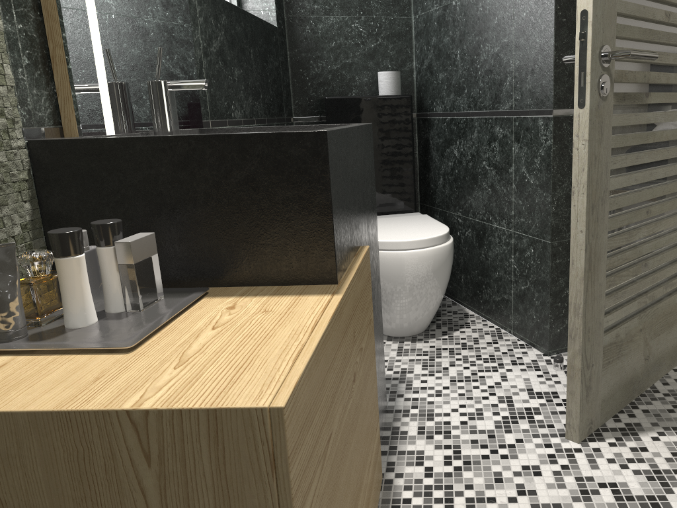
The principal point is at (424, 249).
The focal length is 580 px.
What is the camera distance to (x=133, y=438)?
74cm

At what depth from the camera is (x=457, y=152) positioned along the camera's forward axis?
3.12m

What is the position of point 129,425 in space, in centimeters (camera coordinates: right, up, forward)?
(-38, -22, 73)

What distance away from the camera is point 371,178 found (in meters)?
1.87

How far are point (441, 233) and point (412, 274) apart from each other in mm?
233

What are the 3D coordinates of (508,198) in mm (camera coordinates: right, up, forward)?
(391, 240, 2722)

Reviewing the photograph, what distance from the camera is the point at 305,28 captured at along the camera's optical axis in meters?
3.24

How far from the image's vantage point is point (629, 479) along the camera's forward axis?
1.72m

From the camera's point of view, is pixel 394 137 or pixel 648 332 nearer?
pixel 648 332

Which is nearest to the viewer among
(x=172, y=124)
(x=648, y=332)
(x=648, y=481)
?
(x=172, y=124)

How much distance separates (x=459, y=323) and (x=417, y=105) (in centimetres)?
136

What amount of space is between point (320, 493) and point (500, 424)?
1.23 meters

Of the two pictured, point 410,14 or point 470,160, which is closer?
point 470,160

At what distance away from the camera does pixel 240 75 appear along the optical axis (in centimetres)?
247

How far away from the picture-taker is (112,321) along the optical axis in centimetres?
104

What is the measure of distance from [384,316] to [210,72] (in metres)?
1.30

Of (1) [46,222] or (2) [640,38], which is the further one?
(2) [640,38]

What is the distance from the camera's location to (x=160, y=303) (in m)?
1.14

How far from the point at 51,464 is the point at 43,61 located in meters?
0.90

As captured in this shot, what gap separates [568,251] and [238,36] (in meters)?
1.68

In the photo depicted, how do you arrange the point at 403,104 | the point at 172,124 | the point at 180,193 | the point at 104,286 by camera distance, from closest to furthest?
the point at 104,286, the point at 180,193, the point at 172,124, the point at 403,104

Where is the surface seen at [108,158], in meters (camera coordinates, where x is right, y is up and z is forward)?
(-0.65, 0.19, 1.18)

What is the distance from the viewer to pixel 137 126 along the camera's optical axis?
1.53 metres
